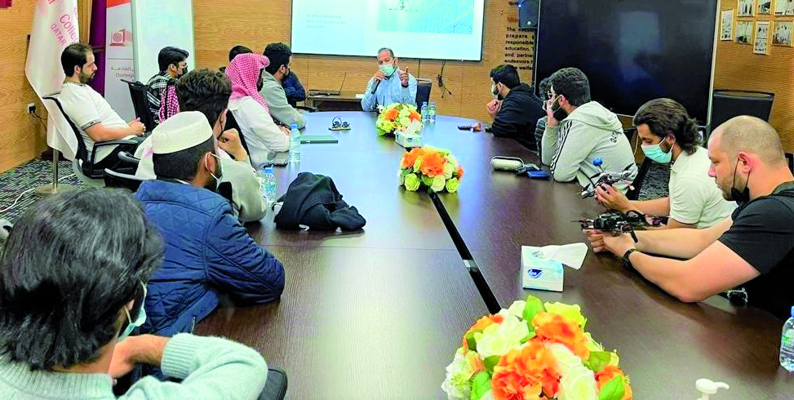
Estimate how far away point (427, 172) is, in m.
3.273
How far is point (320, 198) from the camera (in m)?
2.672
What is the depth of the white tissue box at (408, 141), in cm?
464.8
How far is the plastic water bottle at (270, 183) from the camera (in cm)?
310.9
